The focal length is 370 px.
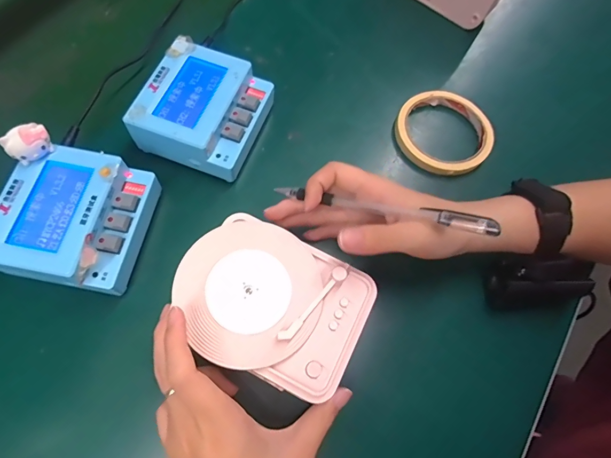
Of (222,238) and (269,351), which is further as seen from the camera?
(222,238)

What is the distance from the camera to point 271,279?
0.857 feet

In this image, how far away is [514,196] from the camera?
0.963 ft

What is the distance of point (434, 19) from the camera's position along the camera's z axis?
446 millimetres

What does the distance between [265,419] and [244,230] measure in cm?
14.0

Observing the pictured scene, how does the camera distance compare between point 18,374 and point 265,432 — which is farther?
point 18,374

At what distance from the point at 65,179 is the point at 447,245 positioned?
0.937ft

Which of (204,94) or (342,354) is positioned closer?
(342,354)

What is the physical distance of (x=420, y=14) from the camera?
0.447 meters

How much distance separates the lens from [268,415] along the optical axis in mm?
270

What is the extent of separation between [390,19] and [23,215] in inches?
16.64

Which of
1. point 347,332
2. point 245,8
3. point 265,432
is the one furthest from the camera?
point 245,8

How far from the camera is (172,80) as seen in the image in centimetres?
32.2

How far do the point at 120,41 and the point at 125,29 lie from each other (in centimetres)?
1.9

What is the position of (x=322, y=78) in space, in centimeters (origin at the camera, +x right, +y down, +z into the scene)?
(1.7, -15.8, 39.2)

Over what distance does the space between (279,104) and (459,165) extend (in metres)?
0.184

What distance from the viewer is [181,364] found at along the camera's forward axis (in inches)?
8.30

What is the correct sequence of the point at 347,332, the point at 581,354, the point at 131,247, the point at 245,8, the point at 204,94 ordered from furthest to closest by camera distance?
the point at 245,8
the point at 581,354
the point at 204,94
the point at 131,247
the point at 347,332

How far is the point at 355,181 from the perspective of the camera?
26.5 cm

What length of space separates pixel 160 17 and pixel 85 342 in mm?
361

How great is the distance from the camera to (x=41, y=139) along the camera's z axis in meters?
0.267

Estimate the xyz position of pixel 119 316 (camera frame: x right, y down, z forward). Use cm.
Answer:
(-15.6, 7.4, 30.2)

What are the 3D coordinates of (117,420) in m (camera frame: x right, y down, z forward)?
(-0.139, 0.141, 0.265)
